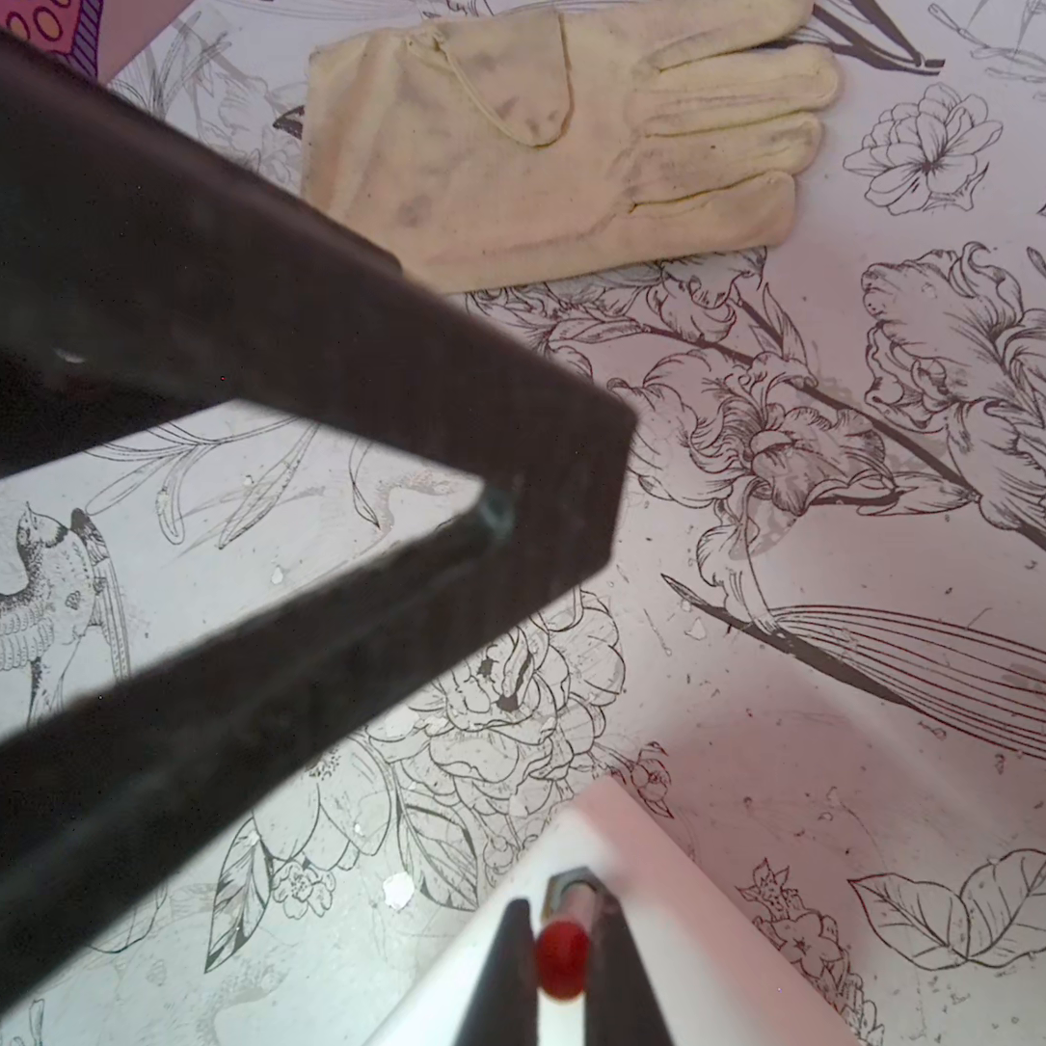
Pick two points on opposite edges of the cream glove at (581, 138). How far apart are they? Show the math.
Actual size ≈ 23.4 cm
Opposite edges: (304, 175), (821, 107)
Apparent size = √((821 − 304)² + (175 − 107)²) = 521 px
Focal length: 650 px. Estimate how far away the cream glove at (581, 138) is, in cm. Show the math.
Distance from the camera = focal length × actual size ÷ apparent size = 650 × 23.4 ÷ 521 = 29.2 cm
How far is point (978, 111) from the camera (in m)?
0.28
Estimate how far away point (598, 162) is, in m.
0.29
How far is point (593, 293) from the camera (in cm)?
28.5
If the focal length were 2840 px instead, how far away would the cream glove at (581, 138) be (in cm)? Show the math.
Distance from the camera = focal length × actual size ÷ apparent size = 2840 × 23.4 ÷ 521 = 127.6 cm
